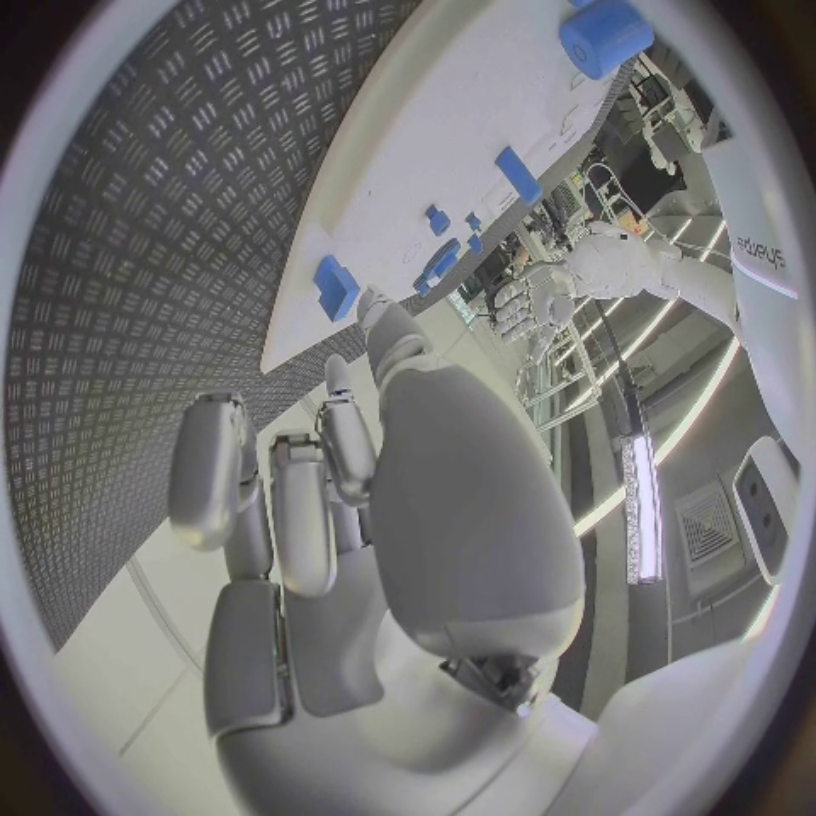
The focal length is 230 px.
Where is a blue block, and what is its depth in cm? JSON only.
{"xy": [339, 289], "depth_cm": 11.7}
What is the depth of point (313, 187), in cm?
7.9
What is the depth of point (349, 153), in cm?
6.8
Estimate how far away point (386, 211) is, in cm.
11.0
